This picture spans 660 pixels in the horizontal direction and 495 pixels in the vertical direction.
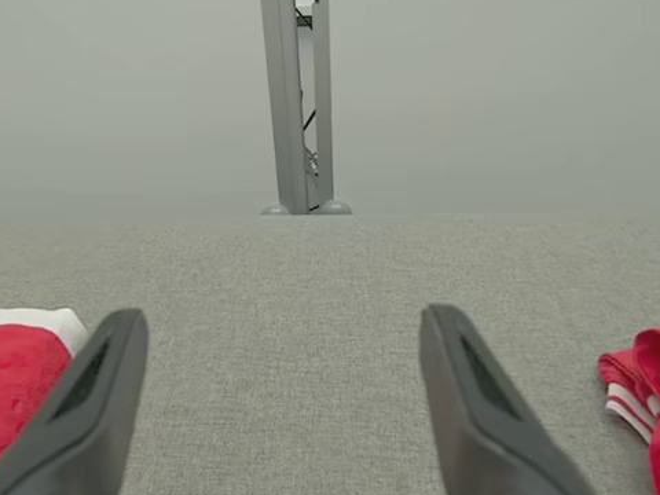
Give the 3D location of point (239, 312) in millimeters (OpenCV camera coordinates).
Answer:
(-52, 37, 379)

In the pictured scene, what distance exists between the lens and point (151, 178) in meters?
0.814

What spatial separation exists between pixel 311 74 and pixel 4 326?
52.3 cm

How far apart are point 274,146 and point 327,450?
55.0 cm

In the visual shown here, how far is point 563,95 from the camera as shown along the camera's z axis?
2.480ft

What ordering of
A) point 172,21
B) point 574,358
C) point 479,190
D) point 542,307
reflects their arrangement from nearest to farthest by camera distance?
point 574,358 < point 542,307 < point 172,21 < point 479,190

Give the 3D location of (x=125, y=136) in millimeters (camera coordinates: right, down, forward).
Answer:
(-243, -130, 787)

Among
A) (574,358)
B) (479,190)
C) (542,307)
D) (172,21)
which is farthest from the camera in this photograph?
(479,190)

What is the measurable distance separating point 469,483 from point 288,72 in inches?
27.79

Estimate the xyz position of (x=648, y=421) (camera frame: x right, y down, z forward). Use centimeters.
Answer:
(13.2, 7.3, 29.1)

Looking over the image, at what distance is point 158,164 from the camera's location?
80.4 centimetres

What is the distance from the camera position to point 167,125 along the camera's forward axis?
78.2cm

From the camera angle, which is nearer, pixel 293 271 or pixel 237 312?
pixel 237 312

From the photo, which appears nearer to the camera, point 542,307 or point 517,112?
point 542,307

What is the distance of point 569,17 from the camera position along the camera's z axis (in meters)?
0.716

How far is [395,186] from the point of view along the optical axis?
2.697ft

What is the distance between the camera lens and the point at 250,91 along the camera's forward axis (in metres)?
0.761

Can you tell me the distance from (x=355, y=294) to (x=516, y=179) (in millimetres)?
468

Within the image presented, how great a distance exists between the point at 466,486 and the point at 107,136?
772 millimetres

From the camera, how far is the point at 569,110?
76.4 centimetres

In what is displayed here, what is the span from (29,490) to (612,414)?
11.36 inches

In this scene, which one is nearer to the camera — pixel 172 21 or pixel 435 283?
pixel 435 283

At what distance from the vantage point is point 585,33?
2.372ft
